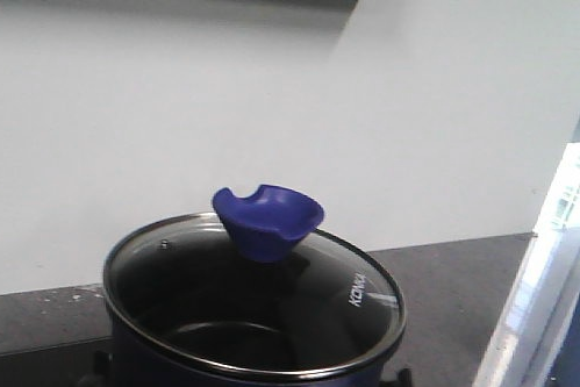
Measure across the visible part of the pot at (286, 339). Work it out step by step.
Real size ≈ 15.3 cm
Endpoints: (112, 355), (402, 330)
Size in pixels = sqrt((402 - 112)^2 + (355 - 330)^2) = 291 px
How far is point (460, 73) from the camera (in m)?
0.63
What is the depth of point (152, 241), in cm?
36.0
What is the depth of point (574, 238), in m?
0.79
